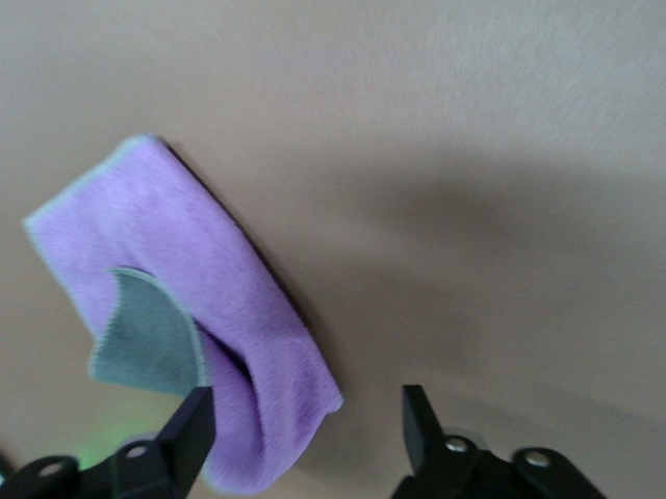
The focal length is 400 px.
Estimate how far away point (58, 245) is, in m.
0.29
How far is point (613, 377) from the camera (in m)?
0.17
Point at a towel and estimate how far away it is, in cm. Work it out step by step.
Location: (135, 239)
Edge pixels: (73, 183), (293, 464)
Span in the image = √((293 - 73)² + (464 - 183)²) = 357 px
Physical span ≈ 22.5 cm
Depth = focal length · physical span / span in the image = 400 · 22.5 / 357 = 25.2 cm
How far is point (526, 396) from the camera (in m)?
0.19
